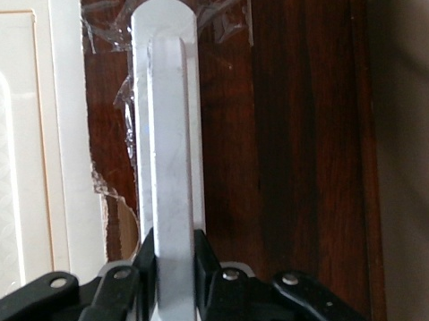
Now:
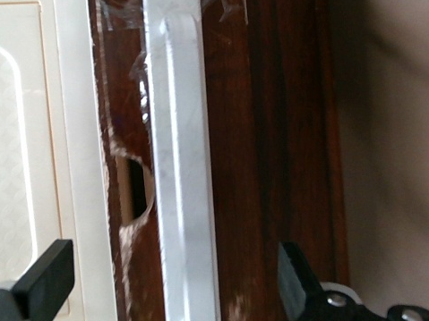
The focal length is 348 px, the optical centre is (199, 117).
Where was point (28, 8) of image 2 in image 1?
[20, 18]
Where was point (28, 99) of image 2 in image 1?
[19, 121]
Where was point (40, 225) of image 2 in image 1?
[30, 263]
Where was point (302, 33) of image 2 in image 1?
[335, 46]
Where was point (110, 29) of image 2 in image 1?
[94, 52]
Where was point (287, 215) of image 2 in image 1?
[315, 259]
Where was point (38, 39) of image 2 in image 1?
[31, 53]
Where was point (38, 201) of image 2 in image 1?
[28, 237]
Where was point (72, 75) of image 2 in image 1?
[69, 94]
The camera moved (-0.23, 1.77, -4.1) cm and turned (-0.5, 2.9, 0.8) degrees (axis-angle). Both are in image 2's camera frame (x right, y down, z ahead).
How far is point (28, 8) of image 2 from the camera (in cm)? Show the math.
Match in image 1: (20, 18)
Lens distortion: small
With the camera's turn undone = (20, 18) rotated by (0.5, -2.9, -0.8) degrees = (-5, 15)
Parallax in x = -5 − 28 = -33 px
Pixels from centre = -5 − 199 = -204 px
Depth = (focal length × move right − pixels from centre × move ahead) ÷ parallax = (348 × (-0.23) − (-204) × (-4.1)) ÷ (-33) = (-80.04 − 836.4) ÷ (-33) = -916.44 ÷ (-33) = 27.8 cm
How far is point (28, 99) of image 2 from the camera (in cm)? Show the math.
Match in image 1: (19, 121)
Lens distortion: small
With the camera's turn undone = (19, 121) rotated by (0.5, -2.9, -0.8) degrees = (-4, 121)
Parallax in x = -4 − 28 = -32 px
Pixels from centre = -4 − 199 = -203 px
Depth = (focal length × move right − pixels from centre × move ahead) ÷ parallax = (348 × (-0.23) − (-203) × (-4.1)) ÷ (-32) = (-80.04 − 832.3) ÷ (-32) = -912.34 ÷ (-32) = 28.5 cm
